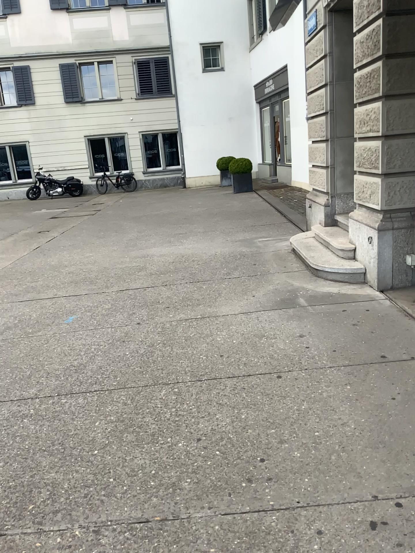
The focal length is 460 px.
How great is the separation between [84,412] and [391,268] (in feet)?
9.80

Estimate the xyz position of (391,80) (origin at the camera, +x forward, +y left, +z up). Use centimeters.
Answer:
(383, -154, 159)

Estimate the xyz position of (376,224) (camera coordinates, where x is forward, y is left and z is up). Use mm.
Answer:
(4121, -1522, 411)

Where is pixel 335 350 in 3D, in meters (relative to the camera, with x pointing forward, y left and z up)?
(3.20, -0.89, -0.55)

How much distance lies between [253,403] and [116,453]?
81cm

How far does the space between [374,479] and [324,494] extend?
23 cm

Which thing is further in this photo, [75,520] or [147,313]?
[147,313]

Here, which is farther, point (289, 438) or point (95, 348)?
point (95, 348)

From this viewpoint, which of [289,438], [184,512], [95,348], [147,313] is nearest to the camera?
[184,512]

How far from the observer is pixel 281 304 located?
4.17 m

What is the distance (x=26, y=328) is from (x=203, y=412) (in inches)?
92.7

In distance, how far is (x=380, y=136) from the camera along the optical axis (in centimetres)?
393

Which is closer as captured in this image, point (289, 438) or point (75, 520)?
point (75, 520)

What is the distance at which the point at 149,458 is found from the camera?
2268 millimetres

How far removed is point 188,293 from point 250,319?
1.03 metres

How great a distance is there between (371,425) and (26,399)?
209 centimetres

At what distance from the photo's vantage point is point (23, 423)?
2.68 meters

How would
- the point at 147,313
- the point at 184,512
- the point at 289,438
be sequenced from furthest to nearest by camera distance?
1. the point at 147,313
2. the point at 289,438
3. the point at 184,512

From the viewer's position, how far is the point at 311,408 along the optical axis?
2.53m

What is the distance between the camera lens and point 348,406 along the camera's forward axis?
2.51 metres

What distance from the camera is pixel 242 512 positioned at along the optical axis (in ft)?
6.15

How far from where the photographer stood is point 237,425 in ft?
8.04

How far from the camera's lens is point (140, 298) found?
4770 millimetres
